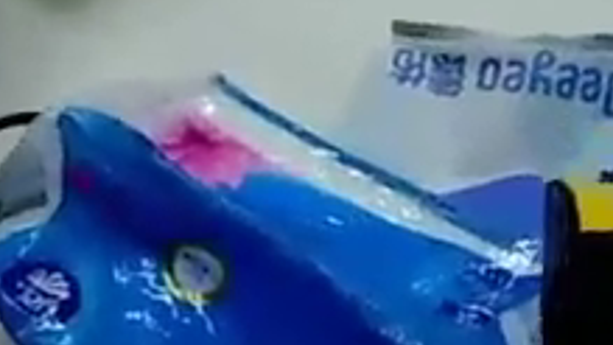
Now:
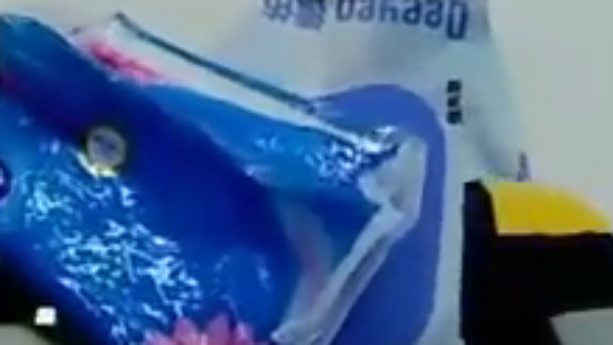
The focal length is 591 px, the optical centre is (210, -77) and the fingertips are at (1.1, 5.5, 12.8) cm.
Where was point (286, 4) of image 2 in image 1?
[419, 64]
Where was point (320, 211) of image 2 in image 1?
out of view
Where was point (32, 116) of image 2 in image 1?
[106, 223]
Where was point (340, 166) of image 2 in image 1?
[479, 298]
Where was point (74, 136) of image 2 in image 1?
[157, 251]
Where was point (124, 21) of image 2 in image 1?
[225, 85]
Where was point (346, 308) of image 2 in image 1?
out of view
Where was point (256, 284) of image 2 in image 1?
out of view
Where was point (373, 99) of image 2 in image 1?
[517, 194]
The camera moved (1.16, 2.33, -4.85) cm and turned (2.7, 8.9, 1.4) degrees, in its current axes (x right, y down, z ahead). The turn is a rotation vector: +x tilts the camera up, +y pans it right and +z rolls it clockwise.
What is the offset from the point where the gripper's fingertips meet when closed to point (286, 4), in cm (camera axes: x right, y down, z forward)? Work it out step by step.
Match in image 1: (419, 64)
Lens distortion: too large to triangulate
Depth by eye: about 25.7 cm
Right of the camera = (x - centre x) * depth / focal length = (286 - 210) * 25.7 / 591 = 3.3 cm
Down from the camera = (y - centre y) * depth / focal length = (4 - (-77)) * 25.7 / 591 = 3.5 cm
From the fingertips = (right, down, depth) - fingertips = (3.3, 3.5, 25.7) - (1.1, 5.5, 12.8) = (2.2, -2.0, 12.9) cm
Between the fingers? no
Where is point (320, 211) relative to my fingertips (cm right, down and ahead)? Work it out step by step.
Match in image 1: out of view, so can't triangulate
Depth by eye: about 13.6 cm
Right of the camera: about 2.8 cm
Down from the camera: about 7.3 cm
From the fingertips = (right, down, depth) - fingertips = (2.8, 7.3, 13.6) - (1.1, 5.5, 12.8) = (1.7, 1.8, 0.8) cm
Between the fingers? no
